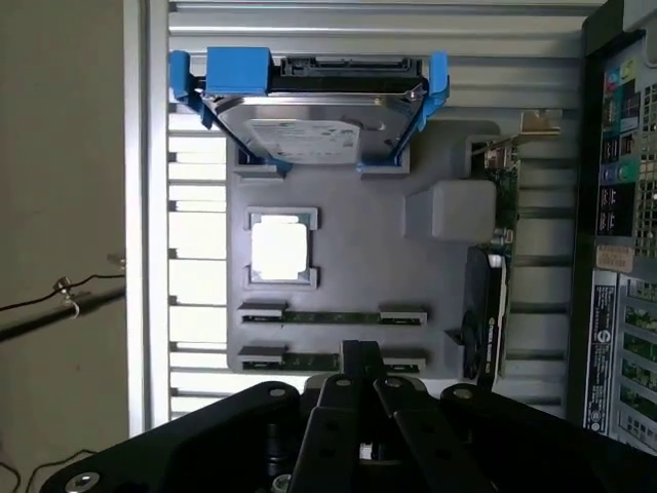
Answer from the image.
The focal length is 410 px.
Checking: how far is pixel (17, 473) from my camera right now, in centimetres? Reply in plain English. Pixel (17, 473) has a depth from the camera of 128.7 centimetres.
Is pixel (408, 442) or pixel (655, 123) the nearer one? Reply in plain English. In this photo, of pixel (408, 442) and pixel (655, 123), the one closer to the camera is pixel (408, 442).
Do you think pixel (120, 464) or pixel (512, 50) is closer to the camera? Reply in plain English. Between pixel (512, 50) and pixel (120, 464), the nearer to the camera turns out to be pixel (120, 464).
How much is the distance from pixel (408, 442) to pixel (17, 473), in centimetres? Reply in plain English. Taking depth into account, pixel (408, 442) and pixel (17, 473) are 171.3 centimetres apart.
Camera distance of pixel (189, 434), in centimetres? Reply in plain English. The estimated depth of pixel (189, 434) from the camera is 8.6 centimetres.
